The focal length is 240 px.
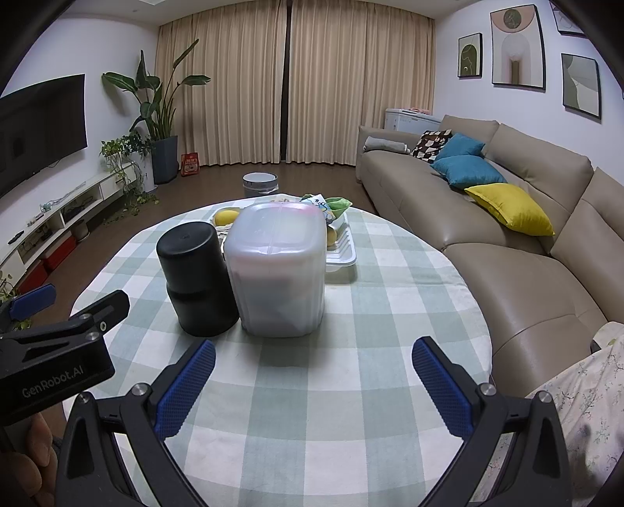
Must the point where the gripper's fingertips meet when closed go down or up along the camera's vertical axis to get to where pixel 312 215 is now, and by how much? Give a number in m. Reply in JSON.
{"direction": "up", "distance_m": 0.093}

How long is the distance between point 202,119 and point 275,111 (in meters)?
0.929

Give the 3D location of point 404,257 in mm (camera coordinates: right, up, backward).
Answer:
(162, 24, -402)

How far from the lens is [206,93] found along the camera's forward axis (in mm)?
2084

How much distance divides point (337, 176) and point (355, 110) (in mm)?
905

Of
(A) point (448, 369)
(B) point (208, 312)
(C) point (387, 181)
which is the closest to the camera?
(A) point (448, 369)

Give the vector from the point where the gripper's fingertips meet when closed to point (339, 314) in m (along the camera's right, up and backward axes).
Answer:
(0.033, -0.019, -0.166)

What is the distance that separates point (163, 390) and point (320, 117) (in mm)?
2943

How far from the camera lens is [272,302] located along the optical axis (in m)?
0.221

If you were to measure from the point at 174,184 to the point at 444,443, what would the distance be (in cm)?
280.2

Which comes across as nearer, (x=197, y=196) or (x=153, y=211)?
(x=153, y=211)

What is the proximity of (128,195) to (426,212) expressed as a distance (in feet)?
8.084

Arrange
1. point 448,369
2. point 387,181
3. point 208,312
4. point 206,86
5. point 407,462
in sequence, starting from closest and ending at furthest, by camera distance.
point 448,369 < point 407,462 < point 208,312 < point 387,181 < point 206,86

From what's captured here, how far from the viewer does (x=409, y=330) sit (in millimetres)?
275

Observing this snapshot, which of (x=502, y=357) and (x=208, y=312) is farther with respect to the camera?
(x=502, y=357)

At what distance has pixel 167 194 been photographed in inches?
75.35

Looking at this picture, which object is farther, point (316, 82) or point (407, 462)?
point (316, 82)

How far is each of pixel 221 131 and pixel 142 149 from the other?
1049mm

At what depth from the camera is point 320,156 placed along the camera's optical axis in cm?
267.5

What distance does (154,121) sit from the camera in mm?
1819

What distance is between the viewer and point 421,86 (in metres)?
1.974

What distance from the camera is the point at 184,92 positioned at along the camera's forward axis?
79.52 inches

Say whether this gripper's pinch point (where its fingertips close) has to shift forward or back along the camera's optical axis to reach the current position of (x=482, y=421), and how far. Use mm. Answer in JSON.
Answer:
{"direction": "back", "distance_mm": 84}

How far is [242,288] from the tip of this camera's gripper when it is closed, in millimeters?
109

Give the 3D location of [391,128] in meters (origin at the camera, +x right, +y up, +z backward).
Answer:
(0.821, 1.473, -2.071)

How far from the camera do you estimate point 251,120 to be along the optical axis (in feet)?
7.760

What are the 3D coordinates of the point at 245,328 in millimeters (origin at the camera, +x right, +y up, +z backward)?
(-79, -68, -269)
